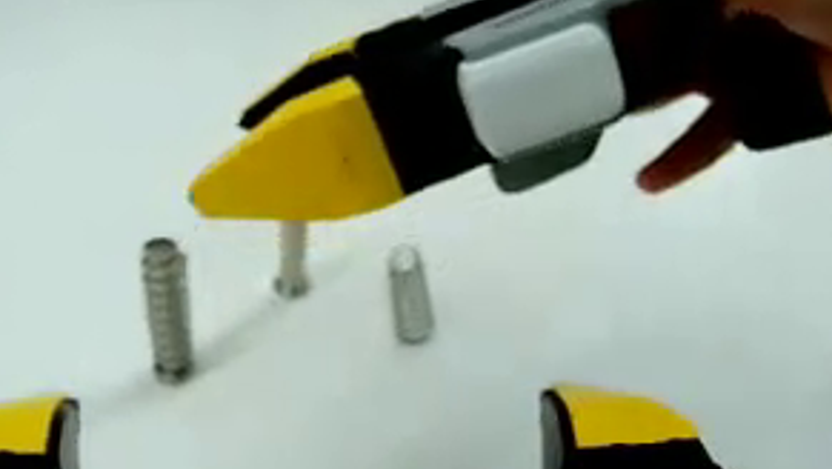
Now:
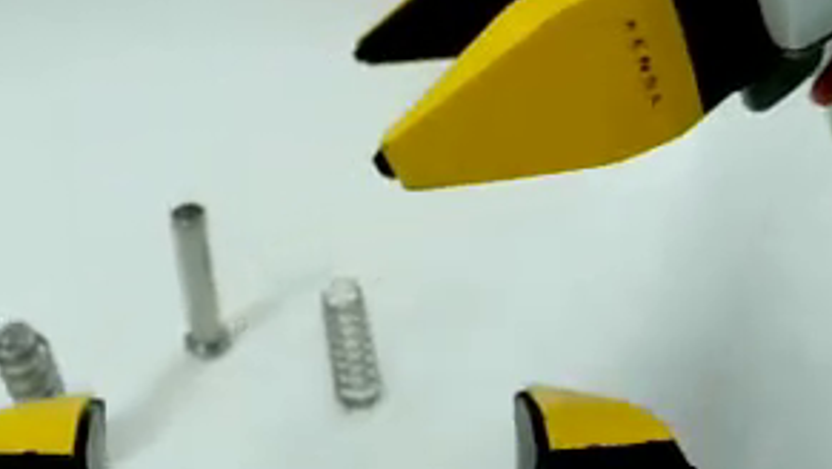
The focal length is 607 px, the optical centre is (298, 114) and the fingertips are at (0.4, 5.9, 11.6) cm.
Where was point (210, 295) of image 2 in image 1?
[303, 242]
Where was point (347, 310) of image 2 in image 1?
[407, 272]
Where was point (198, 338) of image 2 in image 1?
[285, 282]
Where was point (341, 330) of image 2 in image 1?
[402, 287]
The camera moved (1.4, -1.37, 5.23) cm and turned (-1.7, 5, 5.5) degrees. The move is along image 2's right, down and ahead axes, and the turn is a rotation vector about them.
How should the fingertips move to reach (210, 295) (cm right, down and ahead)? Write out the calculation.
In image 1: (303, 242)
Lens distortion: small
Without the rotation = (303, 242) rotated by (1.7, -5, -5.5) degrees = (261, 225)
Disparity in y = 225 - 295 = -70 px
Pixels from centre = 225 - 114 = 111 px
Depth = (focal length · move down - pixels from centre · move ahead) / disparity = (607 · (-1.37) - 111 · 5.23) / (-70) = (-831.59 - 580.53) / (-70) = -1412.12 / (-70) = 20.2 cm
Right of the camera ≈ -3.0 cm
Down from the camera ≈ 6.3 cm
From the fingertips = (right, down, depth) - fingertips = (-3.0, 6.3, 20.2) - (0.4, 5.9, 11.6) = (-3.4, 0.4, 8.6) cm
Between the fingers? no
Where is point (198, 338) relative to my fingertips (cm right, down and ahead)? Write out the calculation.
In image 1: (285, 282)
Lens distortion: too large to triangulate
Depth by eye ≈ 20.2 cm
Right of the camera ≈ -3.5 cm
Down from the camera ≈ 7.9 cm
From the fingertips = (right, down, depth) - fingertips = (-3.5, 7.9, 20.2) - (0.4, 5.9, 11.6) = (-3.9, 2.0, 8.6) cm
Between the fingers? no
